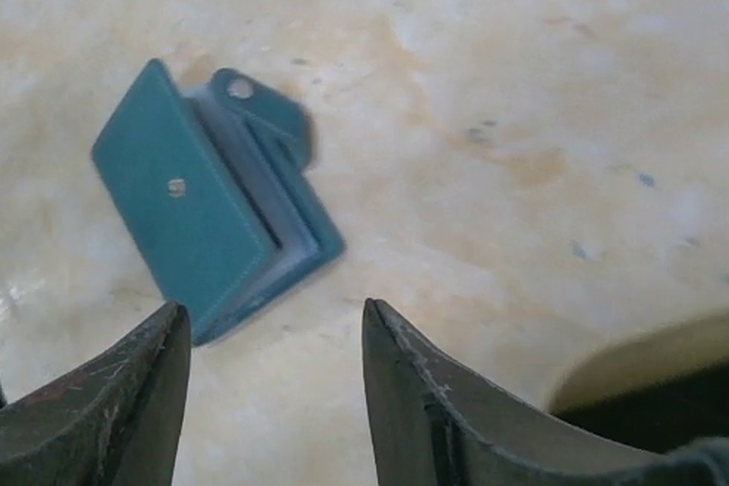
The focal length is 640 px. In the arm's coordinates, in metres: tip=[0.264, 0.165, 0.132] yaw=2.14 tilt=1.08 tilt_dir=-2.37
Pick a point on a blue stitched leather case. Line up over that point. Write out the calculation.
Blue stitched leather case: at (202, 150)
Spot straight below the gripper: (384, 328)
Error right in the picture ≈ -0.061 m
Error up in the picture ≈ 0.069 m
Picture right, in the arm's axes = (cos(yaw), sin(yaw)) = (cos(2.14), sin(2.14)) = (-0.539, 0.842)
Picture up, in the arm's axes = (-sin(yaw), cos(yaw)) = (-0.842, -0.539)
Move = error right × picture right + error up × picture up = -0.061 × (-0.539, 0.842) + 0.069 × (-0.842, -0.539) = (-0.025, -0.089) m
New position = tip + move = (0.264, 0.165) + (-0.025, -0.089) = (0.239, 0.076) m
Distance to move = √((-0.025)² + (-0.089)²) = 0.092 m
Lined up before moving (within 0.02 m)? 0.092 ≥ 0.02, so no
